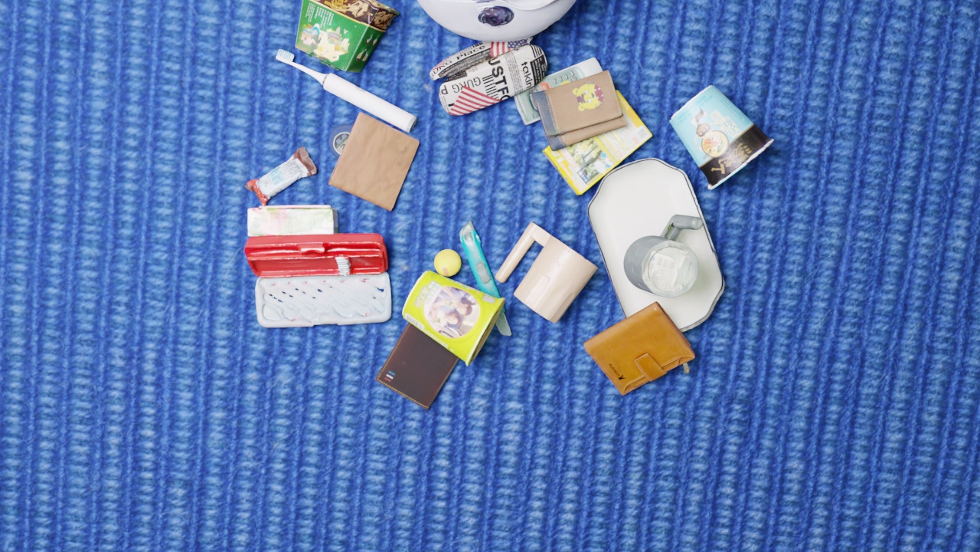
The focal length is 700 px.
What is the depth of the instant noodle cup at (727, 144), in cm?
101.4
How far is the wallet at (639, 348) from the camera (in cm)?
105.5
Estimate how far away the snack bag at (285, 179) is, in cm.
103.5
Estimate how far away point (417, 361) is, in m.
1.063
